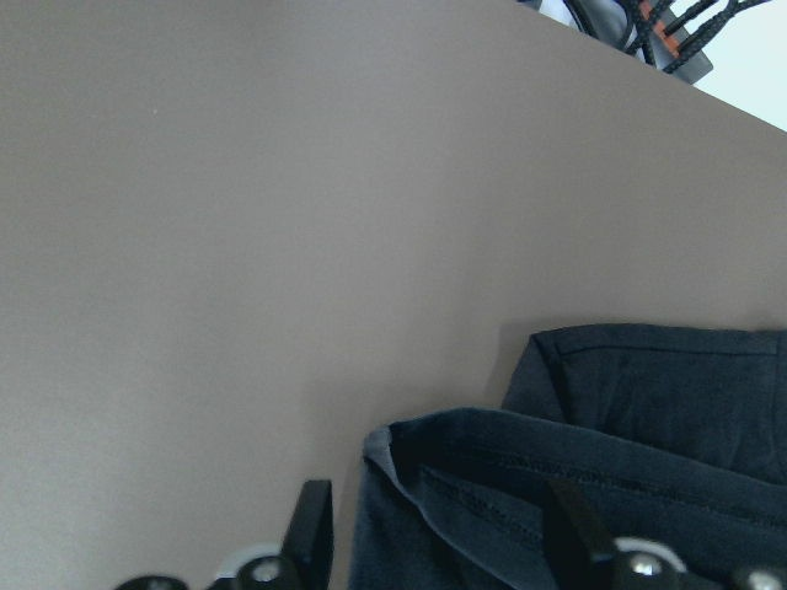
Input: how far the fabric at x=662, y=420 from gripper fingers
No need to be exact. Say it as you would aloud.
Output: Fifteen centimetres.
